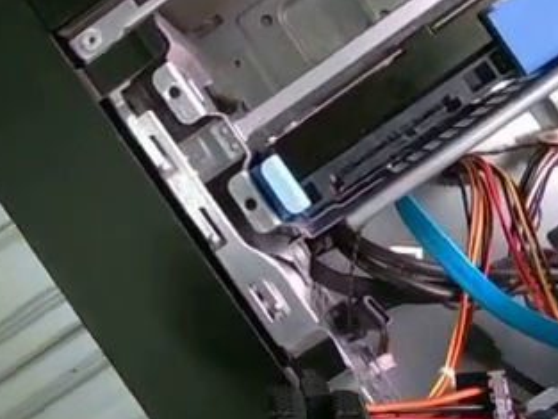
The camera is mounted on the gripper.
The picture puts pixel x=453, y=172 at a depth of 339 millimeters.
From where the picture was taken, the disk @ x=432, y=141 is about 204 millimeters away.
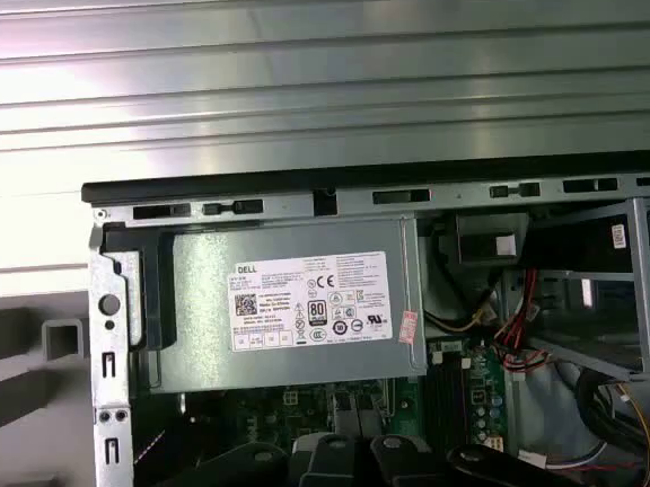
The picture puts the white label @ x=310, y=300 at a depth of 216 millimeters.
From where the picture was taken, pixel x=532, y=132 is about 385 millimeters away.
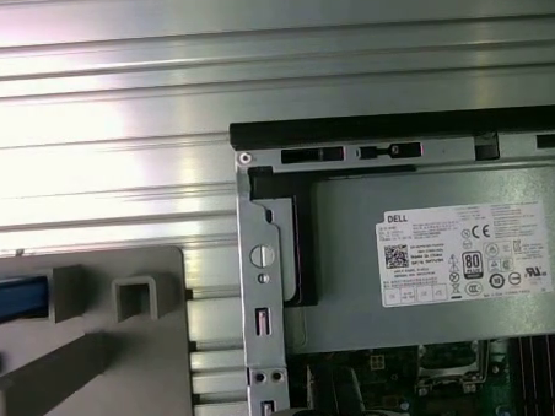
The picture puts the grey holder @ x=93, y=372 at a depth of 356 millimeters.
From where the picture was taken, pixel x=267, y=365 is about 200 millimeters away.
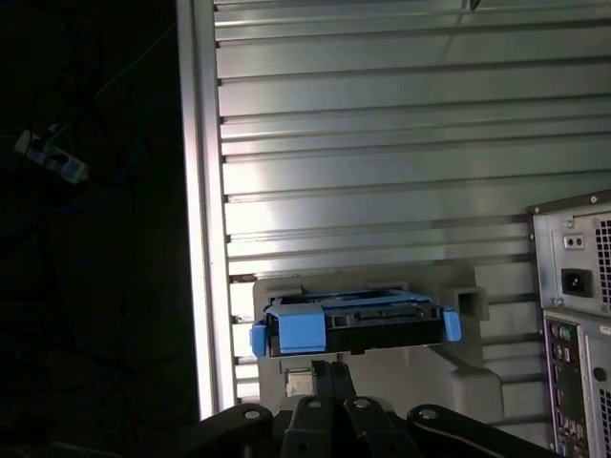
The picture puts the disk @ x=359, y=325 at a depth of 217 millimeters.
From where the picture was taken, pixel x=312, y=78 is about 384 millimeters away.
